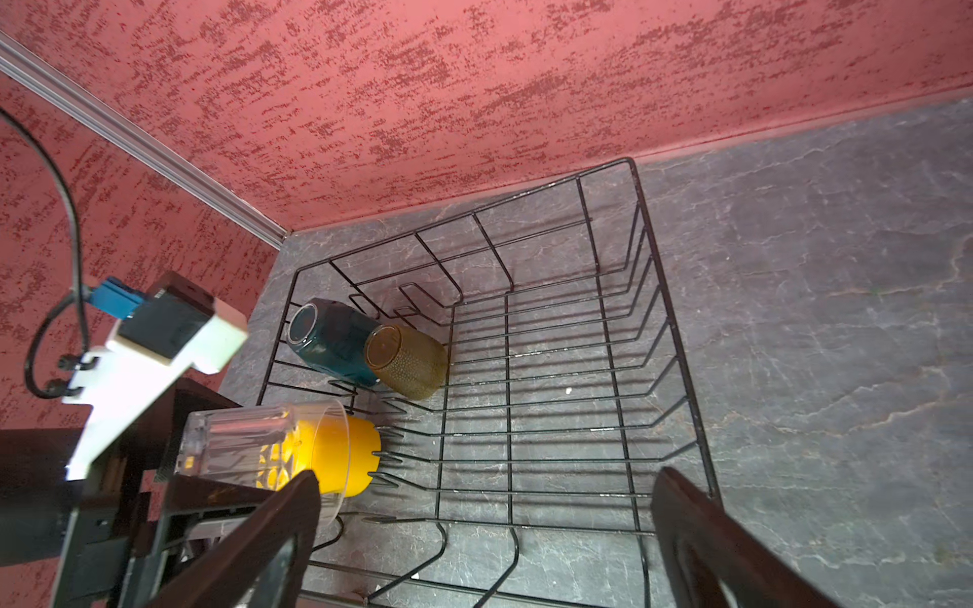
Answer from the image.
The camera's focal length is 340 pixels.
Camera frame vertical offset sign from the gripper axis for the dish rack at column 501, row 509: down
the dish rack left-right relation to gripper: right
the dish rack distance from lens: 35 cm
